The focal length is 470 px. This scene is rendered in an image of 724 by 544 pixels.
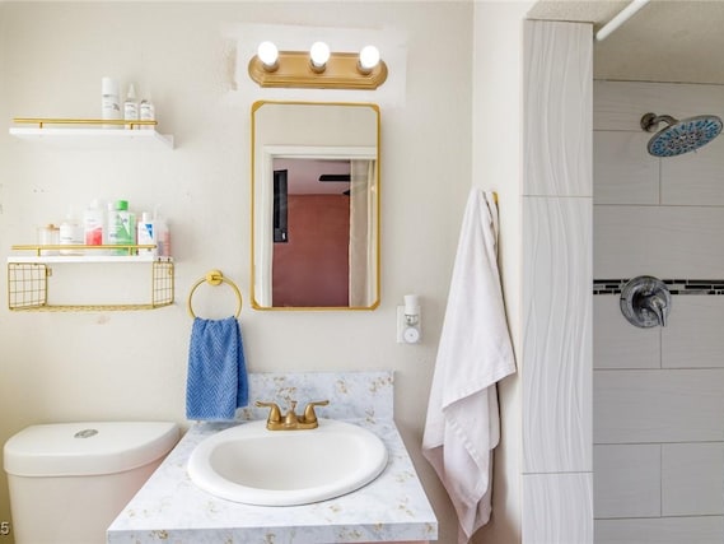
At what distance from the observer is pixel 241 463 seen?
51.5 inches

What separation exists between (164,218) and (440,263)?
89 cm

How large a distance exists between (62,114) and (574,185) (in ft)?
4.93

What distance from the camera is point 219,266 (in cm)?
150

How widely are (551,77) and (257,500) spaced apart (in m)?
1.19

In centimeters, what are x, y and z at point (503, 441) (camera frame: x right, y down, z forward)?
(38, 46, 131)

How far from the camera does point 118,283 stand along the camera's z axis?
1.46 m

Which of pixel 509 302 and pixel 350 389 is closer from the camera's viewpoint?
pixel 509 302

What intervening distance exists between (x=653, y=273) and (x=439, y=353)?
0.79 metres

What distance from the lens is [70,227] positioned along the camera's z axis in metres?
1.34

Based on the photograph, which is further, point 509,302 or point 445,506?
point 445,506

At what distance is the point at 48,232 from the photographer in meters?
1.38

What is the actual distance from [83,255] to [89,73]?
59 centimetres

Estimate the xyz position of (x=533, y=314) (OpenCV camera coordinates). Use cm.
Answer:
(42, 10, 118)

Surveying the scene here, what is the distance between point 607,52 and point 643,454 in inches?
49.5

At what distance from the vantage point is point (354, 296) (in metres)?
1.53

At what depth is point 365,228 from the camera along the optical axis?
152 cm

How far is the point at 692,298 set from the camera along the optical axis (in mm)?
1620

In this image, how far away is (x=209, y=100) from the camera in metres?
1.48

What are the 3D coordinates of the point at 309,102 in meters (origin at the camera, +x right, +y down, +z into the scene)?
(-0.17, -0.54, 1.50)
